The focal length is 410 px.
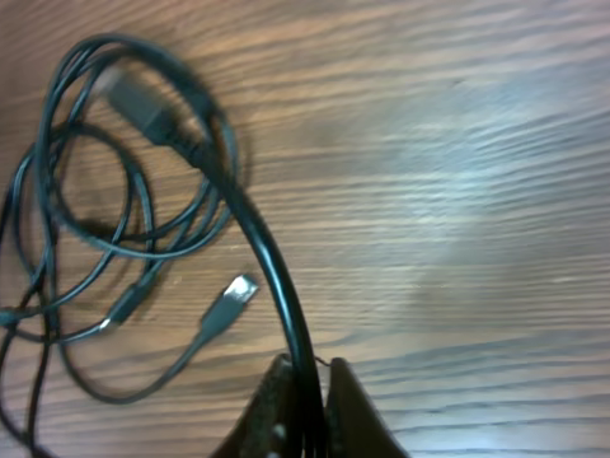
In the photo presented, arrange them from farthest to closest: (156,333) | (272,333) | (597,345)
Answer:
(156,333) > (272,333) > (597,345)

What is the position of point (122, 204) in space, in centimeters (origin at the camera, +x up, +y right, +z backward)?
(1.5, -11.2, -25.8)

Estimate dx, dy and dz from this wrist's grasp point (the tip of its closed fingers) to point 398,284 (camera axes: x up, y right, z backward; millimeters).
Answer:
(8, 41, -99)

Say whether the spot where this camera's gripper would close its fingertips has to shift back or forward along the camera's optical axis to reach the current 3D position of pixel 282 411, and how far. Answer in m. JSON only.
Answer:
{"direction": "back", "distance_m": 0.028}

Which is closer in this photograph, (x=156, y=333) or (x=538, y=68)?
(x=538, y=68)

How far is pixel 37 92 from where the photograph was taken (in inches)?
11.30

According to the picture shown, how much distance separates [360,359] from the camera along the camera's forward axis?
201mm

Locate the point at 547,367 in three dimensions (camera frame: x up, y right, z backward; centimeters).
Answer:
(-5.8, 10.2, -16.9)

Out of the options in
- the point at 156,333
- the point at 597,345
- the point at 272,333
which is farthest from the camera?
the point at 156,333

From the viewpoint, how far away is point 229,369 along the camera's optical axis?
230mm

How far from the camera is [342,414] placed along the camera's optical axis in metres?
0.066

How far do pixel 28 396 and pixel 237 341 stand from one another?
0.178 metres

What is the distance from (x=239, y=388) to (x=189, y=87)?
0.169m

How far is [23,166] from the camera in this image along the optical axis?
0.285m

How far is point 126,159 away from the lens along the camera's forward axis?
0.827ft

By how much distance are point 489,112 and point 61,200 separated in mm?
264

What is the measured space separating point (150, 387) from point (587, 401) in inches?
8.96

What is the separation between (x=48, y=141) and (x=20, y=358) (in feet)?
0.505

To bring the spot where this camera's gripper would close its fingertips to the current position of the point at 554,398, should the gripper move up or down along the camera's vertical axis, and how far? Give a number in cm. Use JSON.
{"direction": "down", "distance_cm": 3.7}

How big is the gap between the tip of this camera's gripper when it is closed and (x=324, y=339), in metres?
0.115

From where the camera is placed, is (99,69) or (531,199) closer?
(531,199)

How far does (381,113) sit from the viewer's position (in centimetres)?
19.6

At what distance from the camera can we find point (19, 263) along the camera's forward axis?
29.5 cm

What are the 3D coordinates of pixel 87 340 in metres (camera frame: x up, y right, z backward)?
(-0.072, -0.141, -0.271)

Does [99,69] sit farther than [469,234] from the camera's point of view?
Yes

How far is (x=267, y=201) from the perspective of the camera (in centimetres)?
22.0

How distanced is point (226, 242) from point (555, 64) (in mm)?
178
